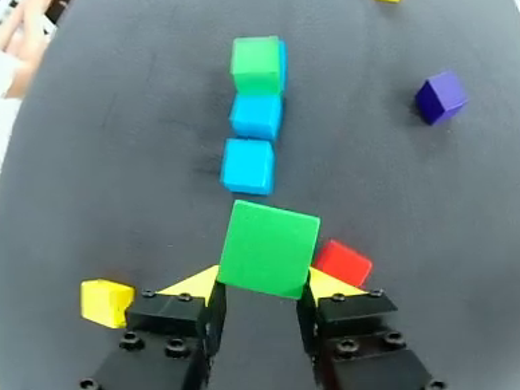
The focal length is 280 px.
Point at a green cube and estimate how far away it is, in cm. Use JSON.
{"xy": [270, 243], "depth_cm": 9.2}
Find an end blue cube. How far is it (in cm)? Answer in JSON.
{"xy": [249, 157], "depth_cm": 18.9}
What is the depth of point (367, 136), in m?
0.215
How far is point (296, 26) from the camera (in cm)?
25.1
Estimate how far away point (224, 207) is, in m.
0.212
